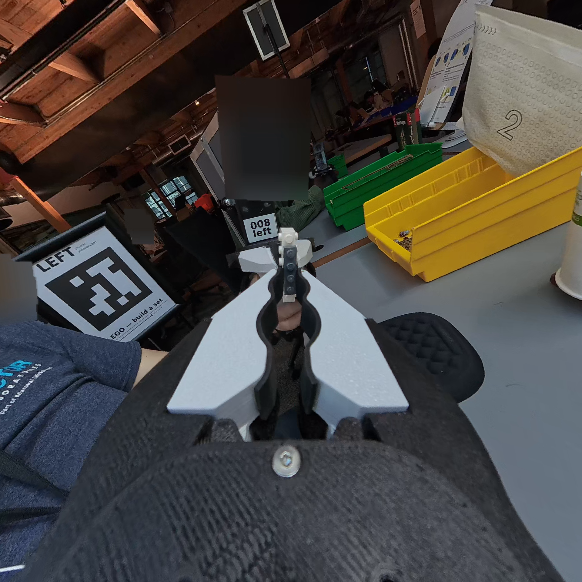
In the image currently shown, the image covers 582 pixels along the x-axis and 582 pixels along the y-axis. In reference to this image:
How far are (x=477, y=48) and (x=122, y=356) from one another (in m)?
0.715

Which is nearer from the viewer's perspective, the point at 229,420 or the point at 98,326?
the point at 229,420

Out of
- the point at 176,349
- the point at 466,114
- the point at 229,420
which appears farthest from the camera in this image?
the point at 466,114

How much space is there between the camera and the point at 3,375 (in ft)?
0.869

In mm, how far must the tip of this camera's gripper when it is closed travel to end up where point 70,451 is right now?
292

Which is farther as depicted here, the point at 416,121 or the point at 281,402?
the point at 281,402

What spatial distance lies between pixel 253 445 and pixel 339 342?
0.140ft

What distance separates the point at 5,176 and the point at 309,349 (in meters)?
7.012

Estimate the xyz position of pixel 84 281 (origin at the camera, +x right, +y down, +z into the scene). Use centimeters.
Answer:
(-49.1, -2.3, 58.1)

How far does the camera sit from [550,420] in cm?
19.1

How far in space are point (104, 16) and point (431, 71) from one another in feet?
12.018

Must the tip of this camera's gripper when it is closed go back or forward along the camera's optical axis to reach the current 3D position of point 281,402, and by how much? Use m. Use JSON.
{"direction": "forward", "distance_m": 1.105}

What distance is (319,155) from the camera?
4.123 ft

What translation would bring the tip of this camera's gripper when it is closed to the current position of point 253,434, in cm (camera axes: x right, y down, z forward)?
(-4.1, 17.6, 12.4)

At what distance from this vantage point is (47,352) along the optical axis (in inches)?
12.13

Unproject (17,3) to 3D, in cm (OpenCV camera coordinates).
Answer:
(-285.1, -300.2, 254.7)

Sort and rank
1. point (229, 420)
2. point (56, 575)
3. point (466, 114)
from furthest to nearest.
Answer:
1. point (466, 114)
2. point (229, 420)
3. point (56, 575)

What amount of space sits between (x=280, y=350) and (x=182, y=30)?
503.3 cm

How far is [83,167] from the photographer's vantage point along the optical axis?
4.491 metres

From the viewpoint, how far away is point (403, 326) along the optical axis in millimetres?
312

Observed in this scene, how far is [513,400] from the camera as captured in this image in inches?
8.34

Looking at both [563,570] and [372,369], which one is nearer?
[372,369]

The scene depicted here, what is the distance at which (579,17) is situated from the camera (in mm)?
1997

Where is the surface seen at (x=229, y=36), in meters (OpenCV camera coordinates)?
(-0.935, -3.902, 3.739)

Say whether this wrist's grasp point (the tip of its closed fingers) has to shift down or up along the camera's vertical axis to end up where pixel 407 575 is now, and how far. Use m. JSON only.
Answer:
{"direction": "down", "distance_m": 0.056}

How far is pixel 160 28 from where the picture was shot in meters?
3.636

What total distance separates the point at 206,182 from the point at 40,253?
0.411 metres
